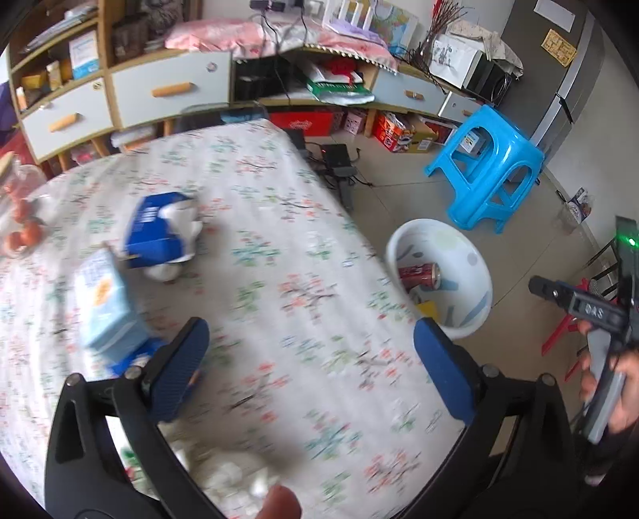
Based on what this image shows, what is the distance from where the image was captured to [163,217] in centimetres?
22.4

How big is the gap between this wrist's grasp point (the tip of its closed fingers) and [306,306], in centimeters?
10.4

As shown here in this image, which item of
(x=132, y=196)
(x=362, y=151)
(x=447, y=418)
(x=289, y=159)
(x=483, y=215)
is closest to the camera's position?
(x=447, y=418)

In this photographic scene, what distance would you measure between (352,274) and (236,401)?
172 mm

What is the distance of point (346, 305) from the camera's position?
0.241m

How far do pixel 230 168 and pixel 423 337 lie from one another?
316 mm

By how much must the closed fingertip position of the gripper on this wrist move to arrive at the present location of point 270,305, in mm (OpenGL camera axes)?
(-37, -16, -97)

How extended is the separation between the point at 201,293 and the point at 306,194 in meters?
0.181

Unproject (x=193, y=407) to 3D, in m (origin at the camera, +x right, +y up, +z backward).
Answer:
(-0.098, -0.131, -0.159)

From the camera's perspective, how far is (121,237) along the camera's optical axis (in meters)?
0.229

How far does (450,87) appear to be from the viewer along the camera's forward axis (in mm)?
890

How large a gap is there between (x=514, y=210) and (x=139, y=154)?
130.8 cm

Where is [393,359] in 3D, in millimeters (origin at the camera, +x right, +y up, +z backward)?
(81, -106, -214)

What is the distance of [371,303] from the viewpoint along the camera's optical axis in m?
0.245

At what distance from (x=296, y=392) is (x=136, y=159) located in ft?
1.274

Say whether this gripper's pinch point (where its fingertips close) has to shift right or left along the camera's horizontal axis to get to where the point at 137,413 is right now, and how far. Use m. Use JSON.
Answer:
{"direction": "left", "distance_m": 0.049}

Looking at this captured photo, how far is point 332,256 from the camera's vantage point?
0.269m

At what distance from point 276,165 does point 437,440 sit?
0.398 metres

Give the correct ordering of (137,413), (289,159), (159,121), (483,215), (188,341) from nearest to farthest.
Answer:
(137,413) → (188,341) → (289,159) → (159,121) → (483,215)

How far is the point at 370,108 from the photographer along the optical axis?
36.99 inches

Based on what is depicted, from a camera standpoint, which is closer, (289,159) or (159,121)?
(289,159)

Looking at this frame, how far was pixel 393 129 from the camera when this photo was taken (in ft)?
3.245

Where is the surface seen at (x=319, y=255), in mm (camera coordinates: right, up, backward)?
(11, -5, -267)

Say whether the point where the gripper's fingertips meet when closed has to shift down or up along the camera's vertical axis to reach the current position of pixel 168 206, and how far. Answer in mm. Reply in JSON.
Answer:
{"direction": "up", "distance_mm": 84}

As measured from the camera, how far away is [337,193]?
80.5 centimetres

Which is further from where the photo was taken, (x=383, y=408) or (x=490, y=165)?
(x=490, y=165)

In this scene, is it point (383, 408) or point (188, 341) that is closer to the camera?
point (188, 341)
